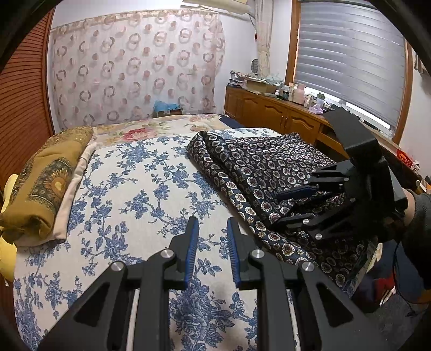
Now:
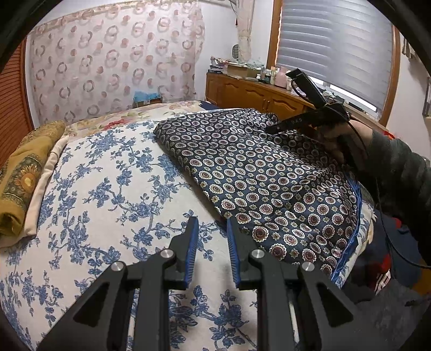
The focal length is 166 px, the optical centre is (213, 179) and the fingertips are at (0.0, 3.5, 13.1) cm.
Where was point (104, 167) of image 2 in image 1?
[138, 179]
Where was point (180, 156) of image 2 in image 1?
[216, 177]
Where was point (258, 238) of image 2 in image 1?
[287, 252]
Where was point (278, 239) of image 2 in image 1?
[301, 254]
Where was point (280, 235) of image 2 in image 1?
[303, 251]
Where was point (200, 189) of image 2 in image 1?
[236, 210]
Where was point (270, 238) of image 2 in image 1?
[295, 253]
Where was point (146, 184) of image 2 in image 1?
[184, 199]
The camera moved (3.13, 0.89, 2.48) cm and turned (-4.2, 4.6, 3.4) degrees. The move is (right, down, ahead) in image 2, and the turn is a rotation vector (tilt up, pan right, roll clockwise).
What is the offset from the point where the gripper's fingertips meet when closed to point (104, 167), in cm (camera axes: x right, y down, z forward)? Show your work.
In image 1: (138, 179)
Lens distortion: too large to triangulate
Estimated depth: about 23.3 cm
Right of the camera: about -18.2 cm
Down from the camera: about -2.0 cm
Offset = (right, down, depth) - fingertips = (-18.2, -2.0, 23.3) - (0.0, 3.5, 13.1) = (-18.2, -5.5, 10.2) cm
Between the fingers? no
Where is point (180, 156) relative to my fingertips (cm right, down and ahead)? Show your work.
In image 1: (216, 177)
Lens distortion: small
Without the rotation = (216, 177) rotated by (4.2, -4.6, -3.4) degrees = (202, 165)
Parallax in x = 202 - 180 = 22 px
Pixels from centre = 202 - 213 = -11 px
Depth = (focal length * move right - pixels from centre * move ahead) / parallax = (166 * 3.13 - (-11) * 2.48) / 22 = (519.58 - (-27.28)) / 22 = 546.86 / 22 = 24.9 cm
Right of the camera: about -5.0 cm
Down from the camera: about -3.6 cm
Offset = (right, down, depth) - fingertips = (-5.0, -3.6, 24.9) - (0.0, 3.5, 13.1) = (-5.0, -7.1, 11.8) cm
Between the fingers? no
